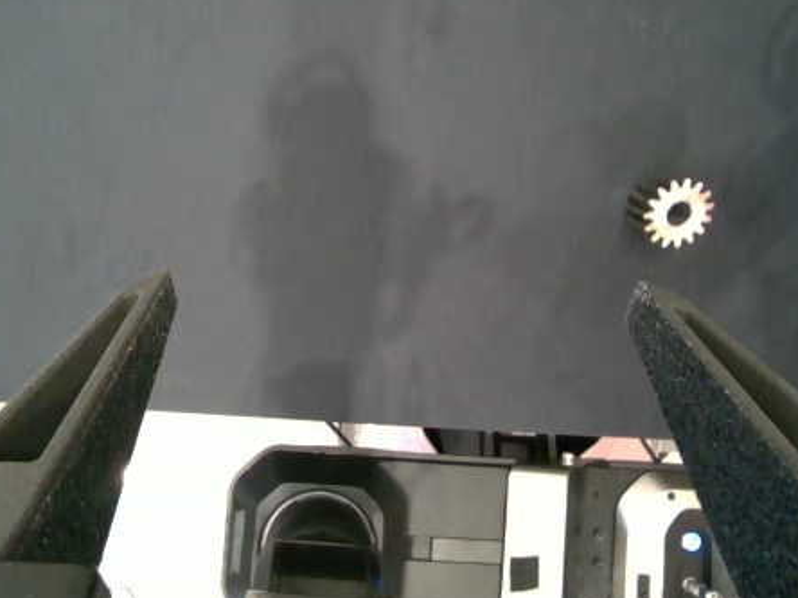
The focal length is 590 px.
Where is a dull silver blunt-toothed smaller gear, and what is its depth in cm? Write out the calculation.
Location: (671, 207)
Edges: (666, 183), (677, 247)
Apparent span = sqrt((677 - 666)**2 + (247 - 183)**2) = 65 px
Physical span ~ 4.0 cm
Depth = focal length * physical span / apparent span = 590 * 4.0 / 65 = 36.3 cm
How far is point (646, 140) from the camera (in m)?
0.36
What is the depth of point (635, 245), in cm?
38.0
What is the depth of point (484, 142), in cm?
35.5
